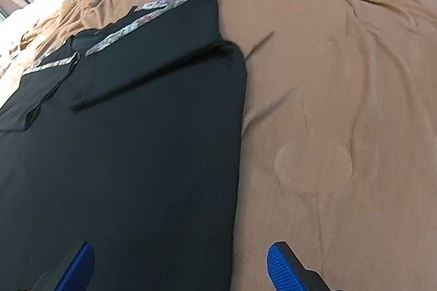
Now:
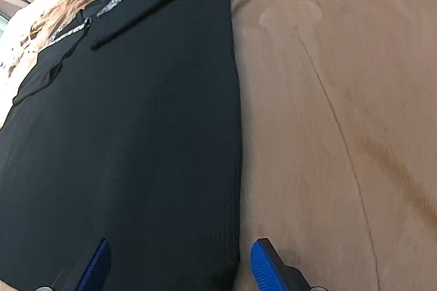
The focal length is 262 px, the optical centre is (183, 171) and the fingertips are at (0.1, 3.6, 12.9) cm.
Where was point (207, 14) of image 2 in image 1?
[212, 108]
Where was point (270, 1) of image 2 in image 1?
[288, 104]
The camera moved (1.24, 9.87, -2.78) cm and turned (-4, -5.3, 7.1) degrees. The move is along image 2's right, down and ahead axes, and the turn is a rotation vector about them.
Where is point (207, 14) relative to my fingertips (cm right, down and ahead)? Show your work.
Same point in image 1: (212, 108)
Lens distortion: too large to triangulate
Depth ≈ 23.4 cm
Right of the camera ≈ 2.5 cm
Down from the camera ≈ -16.1 cm
Offset = (right, down, depth) - fingertips = (2.5, -16.1, 23.4) - (0.1, 3.6, 12.9) = (2.4, -19.7, 10.5) cm
Would closing now pinch that exact spot? no
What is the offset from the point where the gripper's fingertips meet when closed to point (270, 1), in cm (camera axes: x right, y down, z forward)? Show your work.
Same point in image 1: (288, 104)
Lens distortion: too large to triangulate
Depth ≈ 19.7 cm
Right of the camera ≈ 8.2 cm
Down from the camera ≈ -15.8 cm
Offset = (right, down, depth) - fingertips = (8.2, -15.8, 19.7) - (0.1, 3.6, 12.9) = (8.1, -19.4, 6.8) cm
Would closing now pinch that exact spot? no
